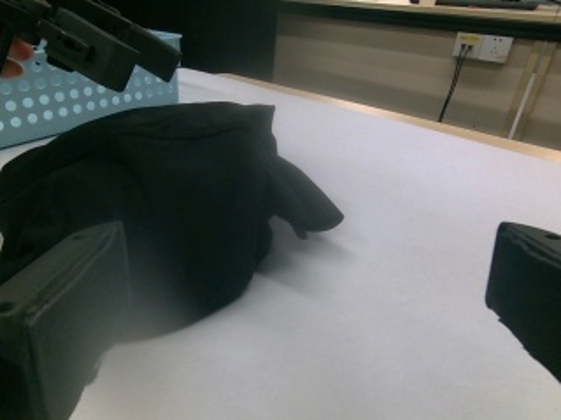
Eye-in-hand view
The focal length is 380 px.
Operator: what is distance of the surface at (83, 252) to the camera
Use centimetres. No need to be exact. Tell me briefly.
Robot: Measured from the camera, the surface at (83, 252) is 7 cm away.
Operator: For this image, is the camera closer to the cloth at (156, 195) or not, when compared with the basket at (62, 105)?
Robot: yes
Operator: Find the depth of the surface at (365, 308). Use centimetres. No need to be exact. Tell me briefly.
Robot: From where the picture was taken, the surface at (365, 308) is about 21 cm away.
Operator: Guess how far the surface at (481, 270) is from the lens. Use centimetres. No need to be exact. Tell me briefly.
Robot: The distance between the lens and the surface at (481, 270) is 24 cm.
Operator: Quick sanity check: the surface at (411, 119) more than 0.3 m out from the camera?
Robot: yes
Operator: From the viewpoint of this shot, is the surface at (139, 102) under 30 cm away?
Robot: no
